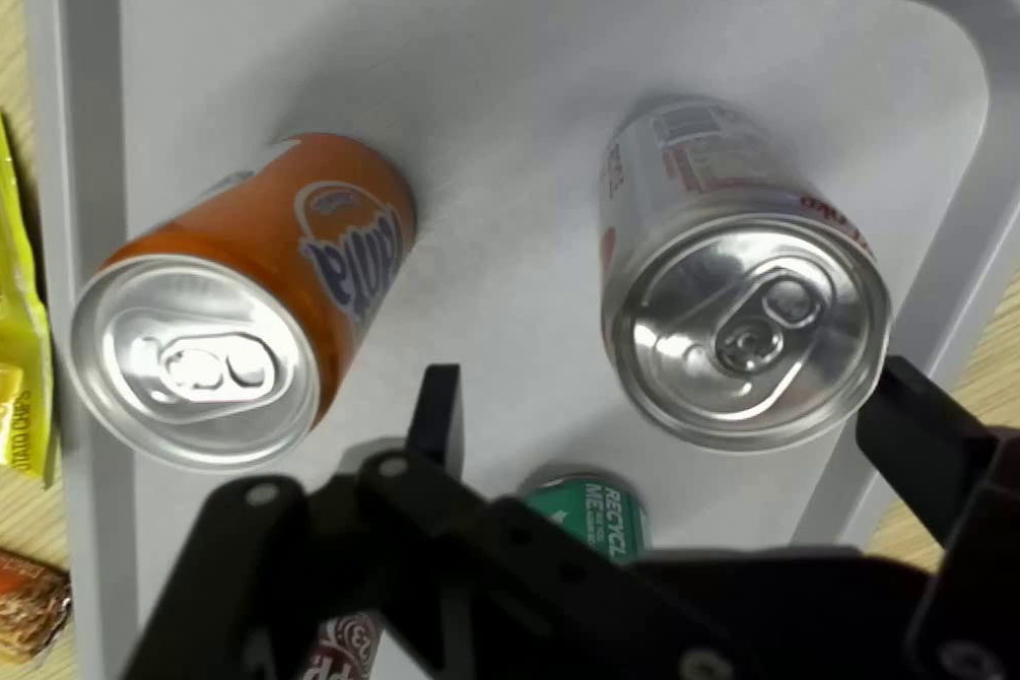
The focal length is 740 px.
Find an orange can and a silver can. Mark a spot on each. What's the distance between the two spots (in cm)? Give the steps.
Orange can: pixel (258, 284), depth ≈ 15.0 cm
Silver can: pixel (748, 341), depth ≈ 14.6 cm
Offset across the image ≈ 9.9 cm
Depth offset = 15.0 − 14.6 = 0.4 cm
Distance = √(offset across the image² + depth offset²) = √(9.9² + 0.4²) = 9.9 cm
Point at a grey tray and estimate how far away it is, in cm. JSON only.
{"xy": [517, 82], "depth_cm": 22.9}
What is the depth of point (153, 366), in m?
0.158
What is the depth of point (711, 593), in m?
0.088
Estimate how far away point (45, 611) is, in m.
0.321
